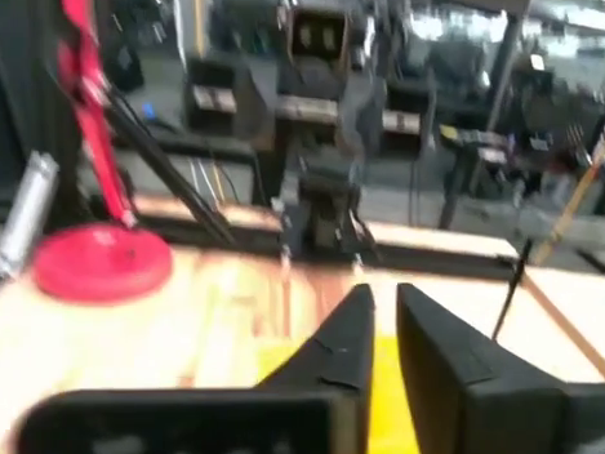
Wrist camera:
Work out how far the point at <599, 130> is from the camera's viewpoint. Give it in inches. Roughly 85.6 in from the viewpoint.
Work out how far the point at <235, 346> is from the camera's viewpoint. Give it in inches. Roughly 17.8 in from the viewpoint.
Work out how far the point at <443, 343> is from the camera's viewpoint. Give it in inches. Roughly 2.7 in from the viewpoint.
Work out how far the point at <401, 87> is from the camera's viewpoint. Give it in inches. Roughly 12.1 in from the viewpoint.
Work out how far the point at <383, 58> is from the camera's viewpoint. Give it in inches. Roughly 12.5 in from the viewpoint.
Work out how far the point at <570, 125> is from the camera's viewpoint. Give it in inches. Roughly 85.9 in from the viewpoint.
